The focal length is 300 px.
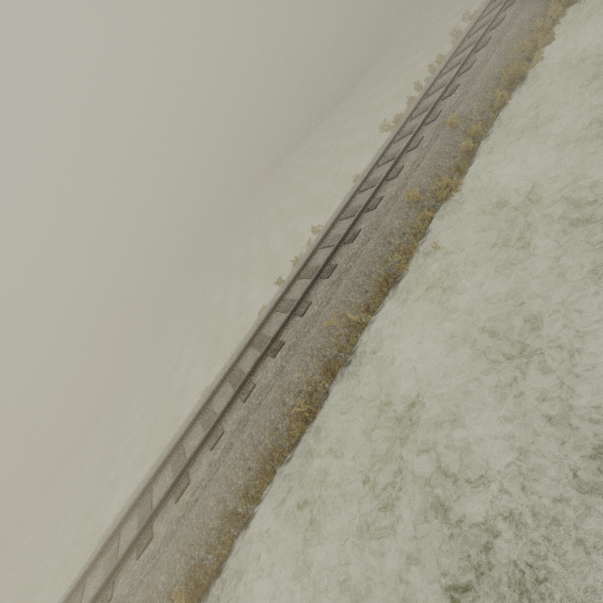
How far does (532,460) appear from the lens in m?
4.02

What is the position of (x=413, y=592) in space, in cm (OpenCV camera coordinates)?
(152, 395, 409)

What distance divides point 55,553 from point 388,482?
68.9 feet

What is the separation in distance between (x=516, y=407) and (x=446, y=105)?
10716 millimetres

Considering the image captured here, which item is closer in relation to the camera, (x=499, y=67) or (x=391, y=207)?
(x=391, y=207)

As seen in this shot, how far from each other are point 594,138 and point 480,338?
17.0ft

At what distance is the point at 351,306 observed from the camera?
7.71m

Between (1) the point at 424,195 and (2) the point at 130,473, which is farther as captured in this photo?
(2) the point at 130,473

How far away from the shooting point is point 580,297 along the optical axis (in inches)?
190

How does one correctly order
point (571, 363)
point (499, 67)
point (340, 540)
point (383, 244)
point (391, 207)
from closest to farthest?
1. point (571, 363)
2. point (340, 540)
3. point (383, 244)
4. point (391, 207)
5. point (499, 67)

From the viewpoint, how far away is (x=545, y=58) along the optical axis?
9.56 metres

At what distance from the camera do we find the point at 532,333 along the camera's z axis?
16.5ft

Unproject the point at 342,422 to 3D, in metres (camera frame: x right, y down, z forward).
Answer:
(0.94, 2.76, 6.88)

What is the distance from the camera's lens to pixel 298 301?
911 cm

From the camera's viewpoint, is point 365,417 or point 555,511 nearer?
point 555,511

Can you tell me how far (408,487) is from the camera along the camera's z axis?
16.3 feet

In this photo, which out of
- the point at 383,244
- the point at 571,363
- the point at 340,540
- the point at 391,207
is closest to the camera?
the point at 571,363

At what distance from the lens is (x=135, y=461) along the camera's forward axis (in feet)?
52.0

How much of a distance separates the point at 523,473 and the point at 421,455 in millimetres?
1483

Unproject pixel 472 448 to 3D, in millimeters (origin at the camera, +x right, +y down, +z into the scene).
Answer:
(2632, 2255, 4641)

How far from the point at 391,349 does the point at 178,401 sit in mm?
13711

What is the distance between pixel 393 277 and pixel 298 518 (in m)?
5.86

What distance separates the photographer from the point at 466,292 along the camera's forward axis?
259 inches
